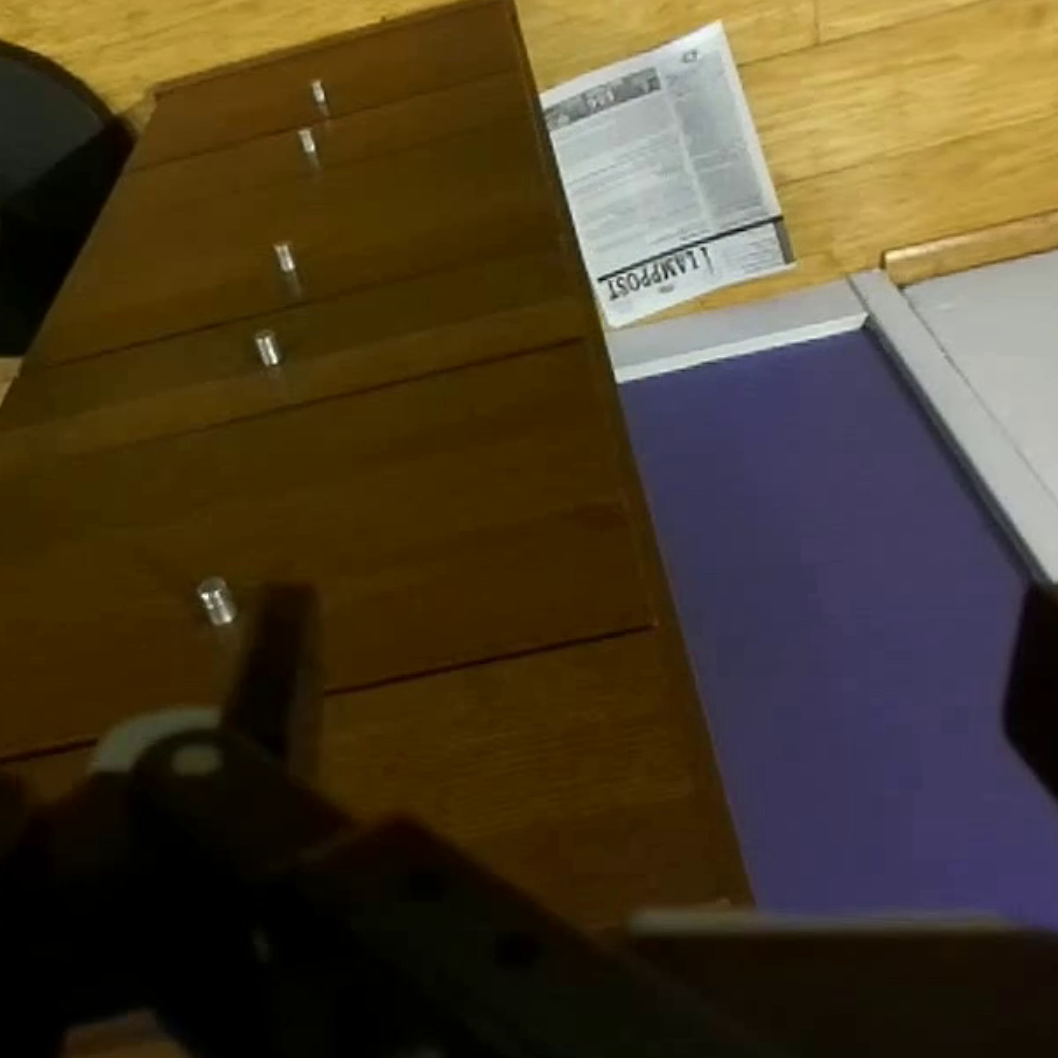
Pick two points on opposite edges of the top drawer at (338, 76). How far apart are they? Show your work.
Physical span ≈ 33.1 cm
Opposite edges: (145, 128), (516, 29)
Span in pixels = √((516 - 145)² + (128 - 29)²) = 384 px
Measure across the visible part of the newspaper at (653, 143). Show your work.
Physical span ≈ 26.0 cm
Opposite edges: (627, 59), (701, 295)
Span in pixels = √((701 - 627)² + (295 - 59)²) = 247 px
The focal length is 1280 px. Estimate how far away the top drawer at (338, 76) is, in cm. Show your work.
Depth = focal length × physical span / span in pixels = 1280 × 33.1 / 384 = 110.3 cm
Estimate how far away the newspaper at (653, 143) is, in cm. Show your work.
Depth = focal length × physical span / span in pixels = 1280 × 26.0 / 247 = 134.7 cm
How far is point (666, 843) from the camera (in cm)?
38.2
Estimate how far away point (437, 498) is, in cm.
55.9
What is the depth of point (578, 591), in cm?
48.6
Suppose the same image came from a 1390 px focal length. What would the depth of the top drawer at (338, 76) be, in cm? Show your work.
Depth = focal length × physical span / span in pixels = 1390 × 33.1 / 384 = 119.8 cm
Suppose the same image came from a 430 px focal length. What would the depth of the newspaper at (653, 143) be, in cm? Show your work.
Depth = focal length × physical span / span in pixels = 430 × 26.0 / 247 = 45.3 cm
